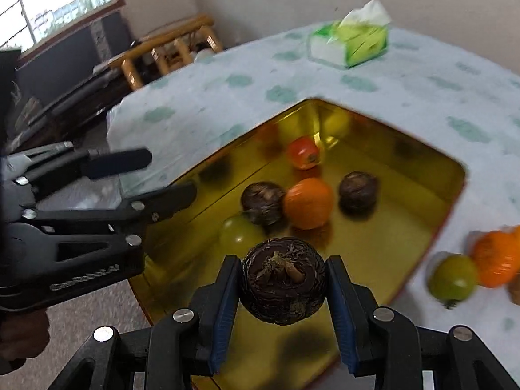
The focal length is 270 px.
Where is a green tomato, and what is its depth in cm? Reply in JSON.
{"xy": [453, 277], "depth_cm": 14.5}
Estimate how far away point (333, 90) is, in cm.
37.2
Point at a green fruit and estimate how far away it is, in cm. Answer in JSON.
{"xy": [240, 234], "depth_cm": 19.1}
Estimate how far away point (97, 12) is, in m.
1.689
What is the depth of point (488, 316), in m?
0.143
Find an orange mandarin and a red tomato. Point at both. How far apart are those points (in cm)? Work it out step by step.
Orange mandarin: pixel (308, 203), depth ≈ 19.7 cm
Red tomato: pixel (304, 153), depth ≈ 24.9 cm
Gap across the image ≈ 4.4 cm
Depth gap = 24.9 − 19.7 = 5.2 cm
Total distance = √(gap across the image² + depth gap²) = √(4.4² + 5.2²) = 6.8 cm
